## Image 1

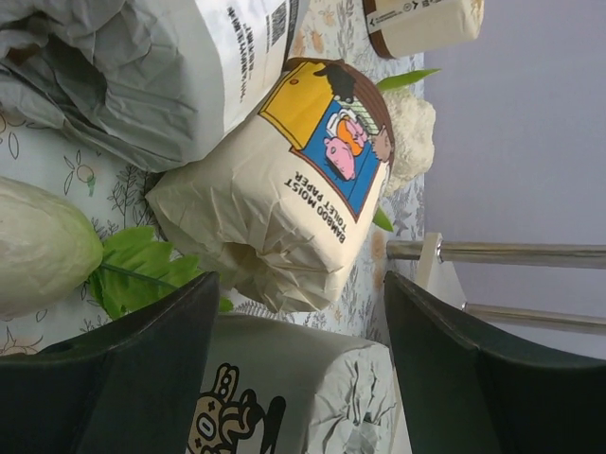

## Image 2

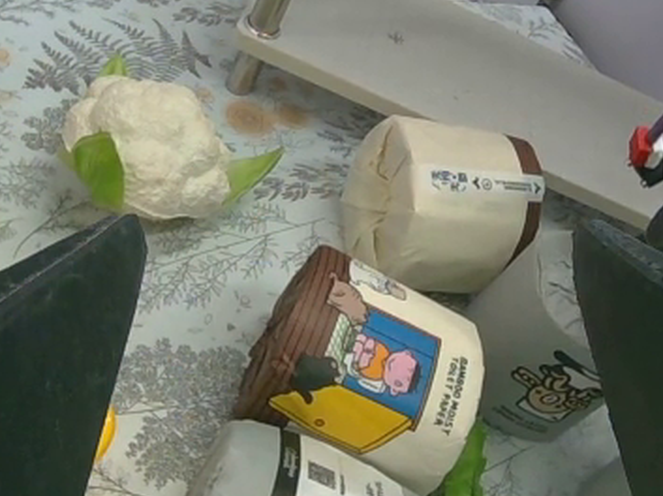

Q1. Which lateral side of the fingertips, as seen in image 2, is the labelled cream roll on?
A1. right

